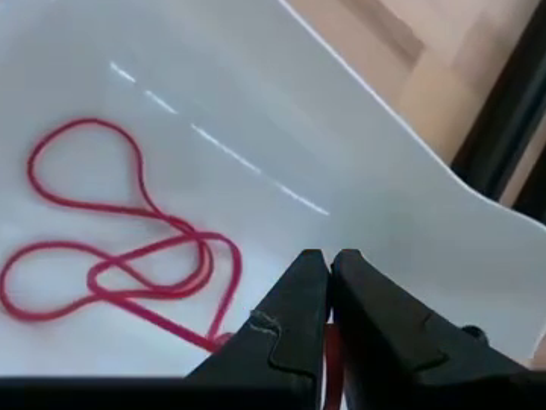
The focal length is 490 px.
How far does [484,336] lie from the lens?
18.6 cm

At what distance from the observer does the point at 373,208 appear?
21.1 cm

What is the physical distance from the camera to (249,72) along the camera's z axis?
7.44 inches

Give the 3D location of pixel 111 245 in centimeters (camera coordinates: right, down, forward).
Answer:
(-5.9, 1.5, 18.3)

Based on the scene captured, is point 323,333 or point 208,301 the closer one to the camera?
point 323,333

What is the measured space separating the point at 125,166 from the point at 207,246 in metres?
0.045

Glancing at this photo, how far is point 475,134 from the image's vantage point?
0.241 meters

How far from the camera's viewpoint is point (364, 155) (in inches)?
7.99

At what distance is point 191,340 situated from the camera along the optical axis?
8.01 inches

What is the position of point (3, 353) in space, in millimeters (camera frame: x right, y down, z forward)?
(-96, 53, 180)

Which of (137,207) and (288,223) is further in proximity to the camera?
(288,223)

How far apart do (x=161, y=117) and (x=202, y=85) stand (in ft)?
0.063

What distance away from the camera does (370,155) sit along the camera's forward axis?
0.639 feet

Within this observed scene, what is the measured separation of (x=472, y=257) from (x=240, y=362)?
0.148 meters

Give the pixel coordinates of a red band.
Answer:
(117,263)

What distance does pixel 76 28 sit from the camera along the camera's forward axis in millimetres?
163

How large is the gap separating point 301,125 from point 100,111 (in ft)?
0.252

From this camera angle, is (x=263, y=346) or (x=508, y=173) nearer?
(x=263, y=346)
